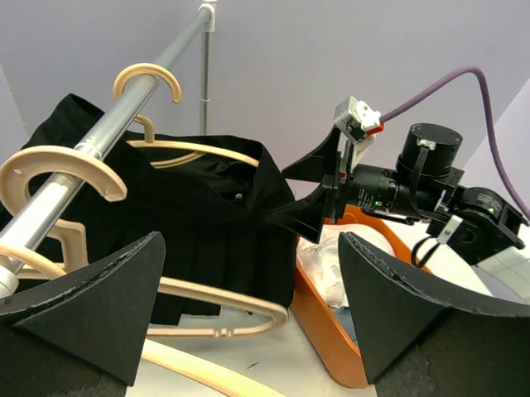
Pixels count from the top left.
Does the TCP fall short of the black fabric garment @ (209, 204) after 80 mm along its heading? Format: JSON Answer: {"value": true}
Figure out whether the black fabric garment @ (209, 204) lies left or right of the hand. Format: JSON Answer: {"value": "left"}
